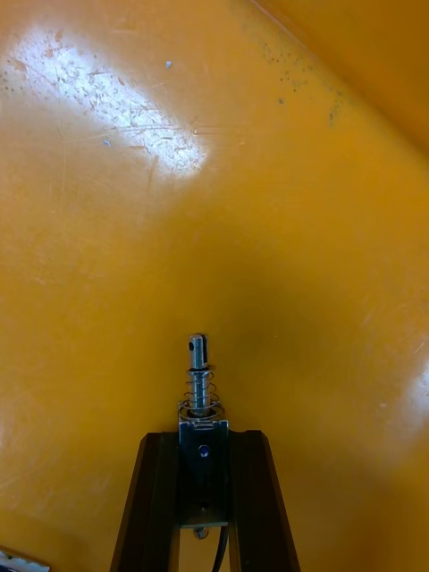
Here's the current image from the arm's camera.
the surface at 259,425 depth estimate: 110 millimetres
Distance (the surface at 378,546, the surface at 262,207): 119 millimetres
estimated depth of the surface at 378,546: 117 millimetres
